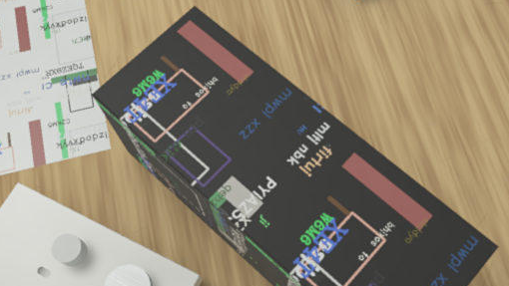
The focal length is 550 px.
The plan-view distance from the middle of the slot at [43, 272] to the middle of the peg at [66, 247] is 2.2cm.
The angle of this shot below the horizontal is 66°.
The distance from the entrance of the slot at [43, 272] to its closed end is 0.4cm.
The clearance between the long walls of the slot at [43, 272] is 0.5cm.
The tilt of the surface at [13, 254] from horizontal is 0°.
